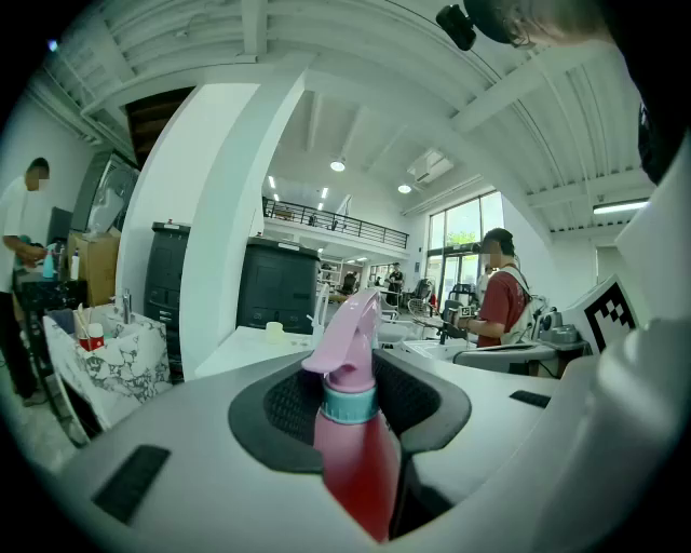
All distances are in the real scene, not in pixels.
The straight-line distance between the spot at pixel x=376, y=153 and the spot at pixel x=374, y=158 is 0.23 m.
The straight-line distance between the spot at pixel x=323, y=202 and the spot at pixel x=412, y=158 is 4.05 m.
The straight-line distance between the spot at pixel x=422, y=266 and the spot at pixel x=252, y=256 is 6.98 m.
